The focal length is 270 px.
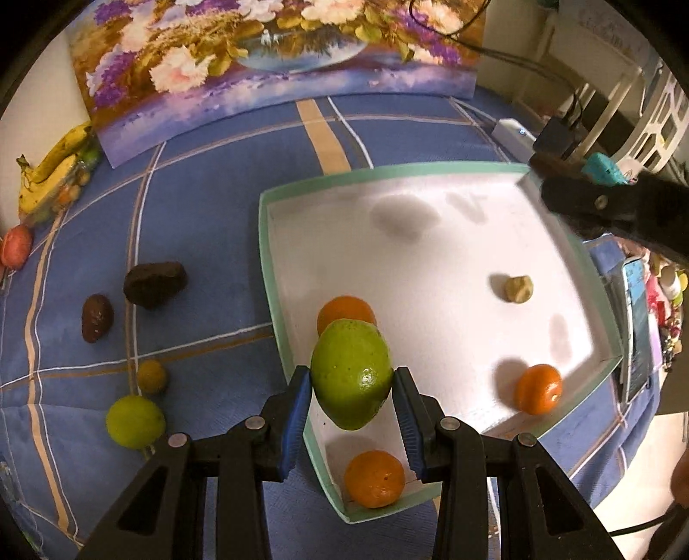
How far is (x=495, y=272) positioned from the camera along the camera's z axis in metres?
0.195

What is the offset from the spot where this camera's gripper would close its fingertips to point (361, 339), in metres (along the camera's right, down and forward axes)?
(0.005, -0.020, -0.023)

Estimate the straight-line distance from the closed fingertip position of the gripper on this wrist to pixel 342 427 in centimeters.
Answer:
2.9

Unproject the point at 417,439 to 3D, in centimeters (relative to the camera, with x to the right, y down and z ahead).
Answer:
(2.1, 4.1, 7.1)

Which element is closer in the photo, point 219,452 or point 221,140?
point 219,452

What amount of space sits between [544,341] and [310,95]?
387 millimetres

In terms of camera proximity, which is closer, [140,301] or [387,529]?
[387,529]

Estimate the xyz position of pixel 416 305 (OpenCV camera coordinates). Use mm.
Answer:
(48, 2, 182)

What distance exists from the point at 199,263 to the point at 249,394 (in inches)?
4.31

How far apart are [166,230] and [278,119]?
0.602 ft

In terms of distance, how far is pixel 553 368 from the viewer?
0.479 feet

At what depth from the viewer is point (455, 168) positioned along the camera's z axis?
204 mm

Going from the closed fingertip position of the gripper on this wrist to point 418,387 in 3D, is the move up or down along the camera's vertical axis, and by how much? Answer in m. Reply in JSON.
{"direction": "down", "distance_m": 0.021}

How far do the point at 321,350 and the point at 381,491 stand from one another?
3.49 inches

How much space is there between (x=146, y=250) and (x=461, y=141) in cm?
36.3

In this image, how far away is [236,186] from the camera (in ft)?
0.693

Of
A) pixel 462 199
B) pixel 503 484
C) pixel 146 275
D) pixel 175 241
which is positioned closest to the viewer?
pixel 503 484

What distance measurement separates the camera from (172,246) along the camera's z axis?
189mm

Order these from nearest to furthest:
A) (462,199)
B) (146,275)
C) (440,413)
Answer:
1. (440,413)
2. (146,275)
3. (462,199)

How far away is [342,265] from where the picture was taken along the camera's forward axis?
0.622 feet

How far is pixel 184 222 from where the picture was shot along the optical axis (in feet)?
0.648

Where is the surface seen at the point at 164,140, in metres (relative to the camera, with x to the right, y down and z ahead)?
(-0.250, -0.221, 0.244)

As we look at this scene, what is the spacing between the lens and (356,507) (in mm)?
124

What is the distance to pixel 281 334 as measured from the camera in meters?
0.147

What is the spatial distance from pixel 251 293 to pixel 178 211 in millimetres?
122

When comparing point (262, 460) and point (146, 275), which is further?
point (146, 275)

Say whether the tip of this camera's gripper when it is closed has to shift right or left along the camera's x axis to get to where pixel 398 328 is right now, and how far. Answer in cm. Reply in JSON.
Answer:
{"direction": "right", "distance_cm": 3.4}
